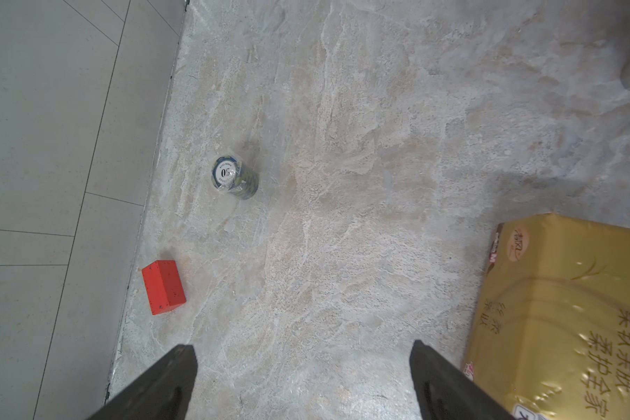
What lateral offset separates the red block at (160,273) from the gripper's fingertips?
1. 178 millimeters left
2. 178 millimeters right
1
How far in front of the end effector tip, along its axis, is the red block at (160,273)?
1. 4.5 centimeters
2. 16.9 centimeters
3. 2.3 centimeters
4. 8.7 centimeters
2
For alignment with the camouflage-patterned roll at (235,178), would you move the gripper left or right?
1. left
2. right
1
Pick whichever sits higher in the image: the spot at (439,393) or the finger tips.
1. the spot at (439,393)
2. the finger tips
2
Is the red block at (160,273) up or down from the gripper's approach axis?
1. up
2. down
2
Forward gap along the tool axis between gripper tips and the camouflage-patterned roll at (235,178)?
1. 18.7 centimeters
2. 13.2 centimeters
1
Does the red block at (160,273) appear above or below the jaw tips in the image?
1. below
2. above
2
